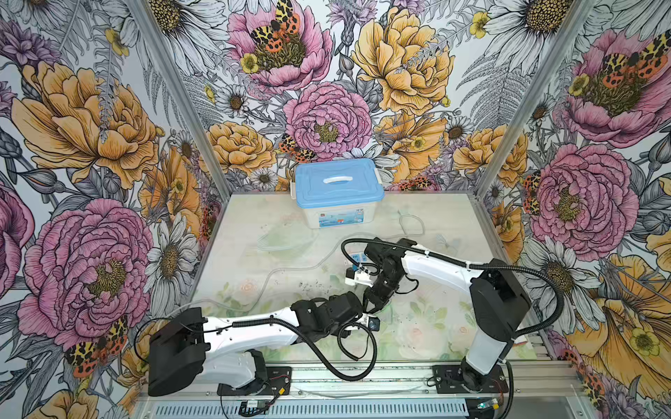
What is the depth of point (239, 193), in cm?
127.2
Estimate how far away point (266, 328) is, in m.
0.504
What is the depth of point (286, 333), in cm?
52.0
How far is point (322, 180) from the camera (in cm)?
103.7
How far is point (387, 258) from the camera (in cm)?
66.4
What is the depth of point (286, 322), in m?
0.522
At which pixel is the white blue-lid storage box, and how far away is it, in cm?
(330, 193), 99.9 cm
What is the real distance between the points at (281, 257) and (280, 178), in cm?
38.8
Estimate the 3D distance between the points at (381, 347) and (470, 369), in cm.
25.3
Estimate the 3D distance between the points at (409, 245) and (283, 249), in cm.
56.3
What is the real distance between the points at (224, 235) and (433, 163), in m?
0.944
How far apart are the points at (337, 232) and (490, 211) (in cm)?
71.5
